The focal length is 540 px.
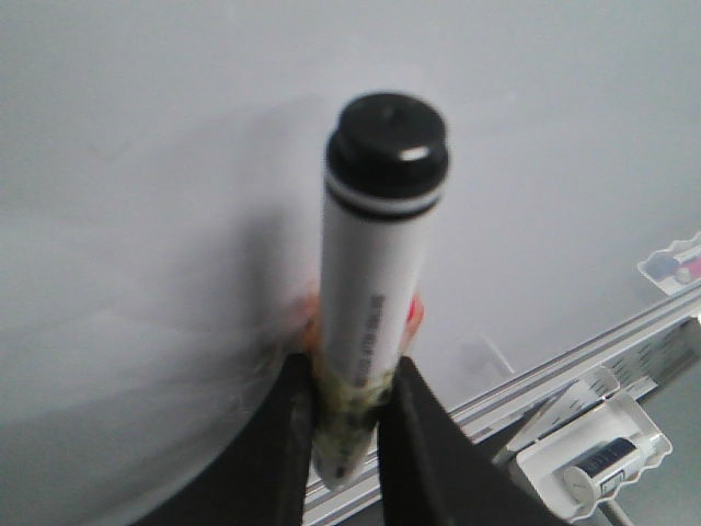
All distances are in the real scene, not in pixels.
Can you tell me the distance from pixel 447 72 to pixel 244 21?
38mm

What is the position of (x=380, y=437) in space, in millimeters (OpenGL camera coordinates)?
(6, -38, -105)

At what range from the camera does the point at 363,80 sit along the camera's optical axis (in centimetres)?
7.9

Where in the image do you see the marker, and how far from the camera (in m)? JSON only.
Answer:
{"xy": [372, 285], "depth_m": 0.074}

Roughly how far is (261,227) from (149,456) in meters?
0.068

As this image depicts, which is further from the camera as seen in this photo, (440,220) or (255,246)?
(440,220)

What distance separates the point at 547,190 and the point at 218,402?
0.095 m

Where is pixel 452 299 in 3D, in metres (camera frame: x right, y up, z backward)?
(0.030, -0.017, -0.158)

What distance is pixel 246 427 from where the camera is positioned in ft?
0.273

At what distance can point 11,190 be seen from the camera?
0.206 feet

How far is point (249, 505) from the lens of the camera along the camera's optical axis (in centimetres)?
6.4

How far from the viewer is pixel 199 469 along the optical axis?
0.453 ft

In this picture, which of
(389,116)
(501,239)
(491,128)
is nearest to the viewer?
(389,116)

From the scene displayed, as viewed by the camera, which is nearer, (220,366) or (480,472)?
(480,472)

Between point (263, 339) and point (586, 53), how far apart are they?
87 mm

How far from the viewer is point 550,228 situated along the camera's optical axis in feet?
0.520

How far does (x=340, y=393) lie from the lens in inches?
3.83

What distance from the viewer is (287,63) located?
0.229 ft
